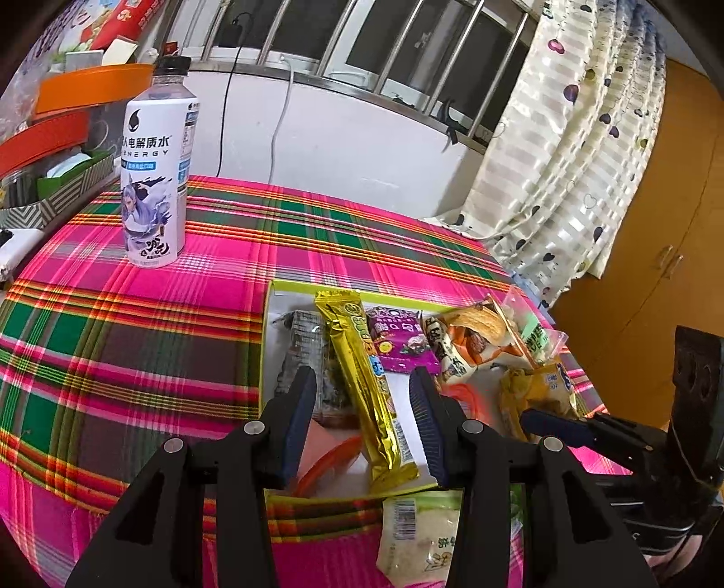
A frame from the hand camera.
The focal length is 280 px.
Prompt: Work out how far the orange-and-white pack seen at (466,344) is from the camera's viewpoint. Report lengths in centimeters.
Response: 19.9 centimeters

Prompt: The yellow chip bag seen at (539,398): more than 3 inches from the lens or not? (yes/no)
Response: Yes

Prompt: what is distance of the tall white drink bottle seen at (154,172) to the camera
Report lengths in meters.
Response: 0.148 meters

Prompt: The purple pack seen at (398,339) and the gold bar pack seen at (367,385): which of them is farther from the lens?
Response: The purple pack

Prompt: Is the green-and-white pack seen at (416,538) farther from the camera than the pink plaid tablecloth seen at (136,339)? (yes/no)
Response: No

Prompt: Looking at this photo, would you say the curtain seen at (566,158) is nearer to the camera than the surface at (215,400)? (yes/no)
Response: No

